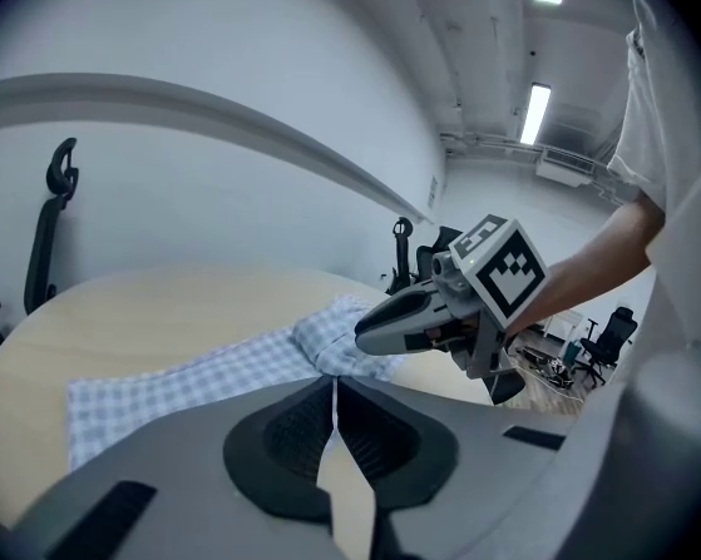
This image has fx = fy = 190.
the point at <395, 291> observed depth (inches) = 66.8
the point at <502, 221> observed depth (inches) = 5.4
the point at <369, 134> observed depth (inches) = 57.2
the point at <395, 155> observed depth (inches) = 75.0
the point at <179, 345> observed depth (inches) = 8.2
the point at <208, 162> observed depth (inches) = 28.7
